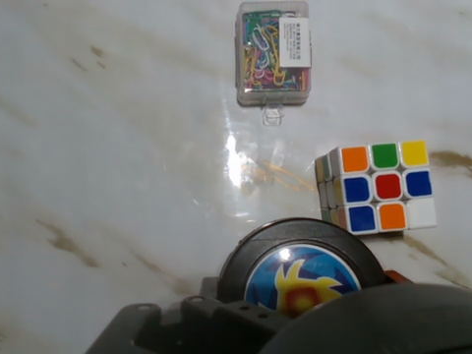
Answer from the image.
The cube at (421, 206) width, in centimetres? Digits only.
1.7
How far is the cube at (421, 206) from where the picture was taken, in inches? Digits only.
10.6
